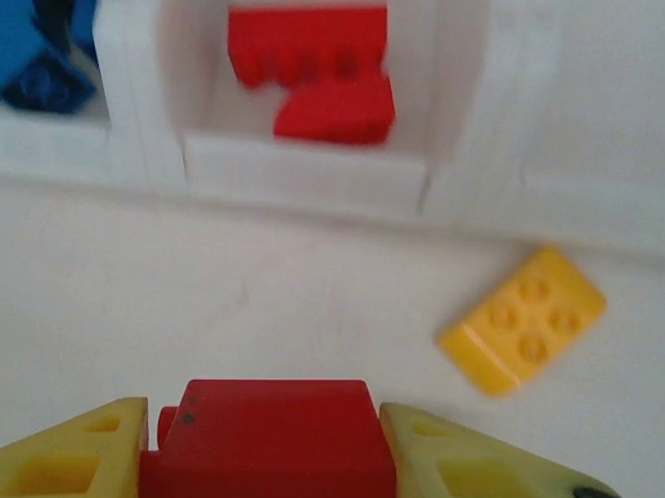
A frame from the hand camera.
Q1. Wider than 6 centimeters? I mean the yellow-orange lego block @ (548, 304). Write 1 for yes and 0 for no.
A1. 0

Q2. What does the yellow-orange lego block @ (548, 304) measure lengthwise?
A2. Approximately 5.9 centimeters.

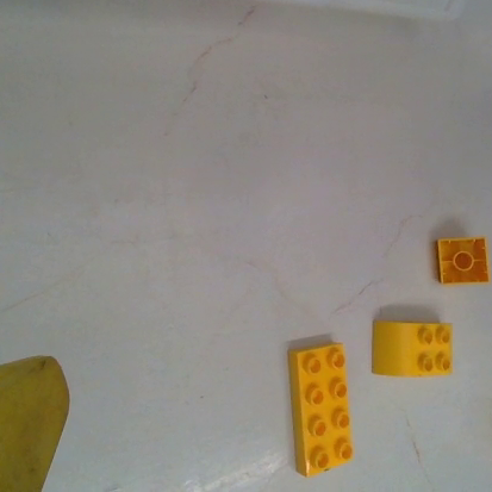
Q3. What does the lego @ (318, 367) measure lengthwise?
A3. Approximately 6.3 centimeters.

